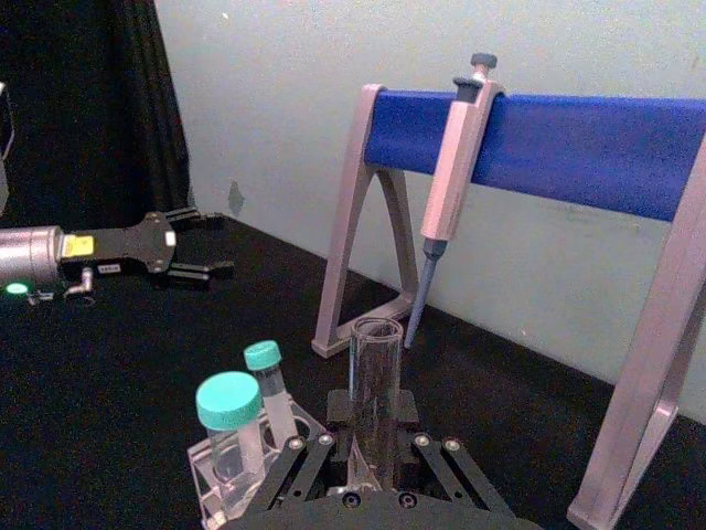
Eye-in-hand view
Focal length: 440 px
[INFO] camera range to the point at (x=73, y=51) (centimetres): 83.2
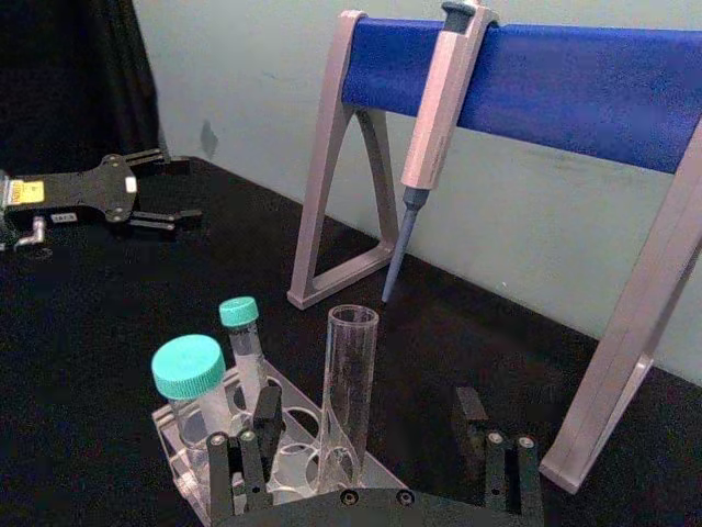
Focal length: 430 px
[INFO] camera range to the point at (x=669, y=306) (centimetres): 32.6
